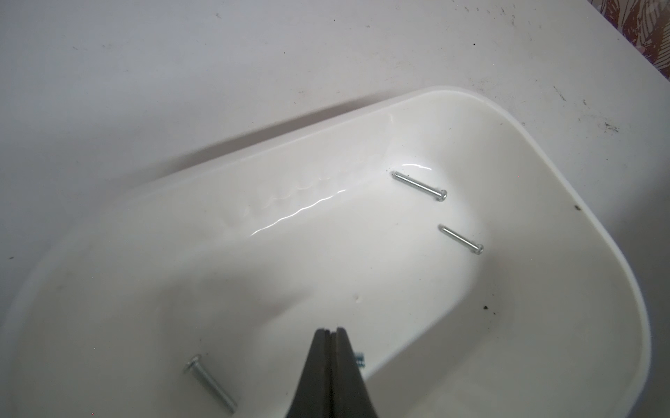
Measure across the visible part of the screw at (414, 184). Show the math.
Actual size ≈ 4.5 cm
Edge pixels: (392, 176), (445, 197)
Size in pixels = √((445 − 392)² + (197 − 176)²) = 57 px
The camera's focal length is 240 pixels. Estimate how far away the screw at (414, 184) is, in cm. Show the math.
Distance from the camera = focal length × actual size / size in pixels = 240 × 4.5 / 57 = 18.9 cm
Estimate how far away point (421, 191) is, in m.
0.19
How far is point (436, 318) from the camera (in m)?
0.16
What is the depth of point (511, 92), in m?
0.26
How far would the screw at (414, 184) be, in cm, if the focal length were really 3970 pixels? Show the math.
Distance from the camera = focal length × actual size / size in pixels = 3970 × 4.5 / 57 = 313.4 cm
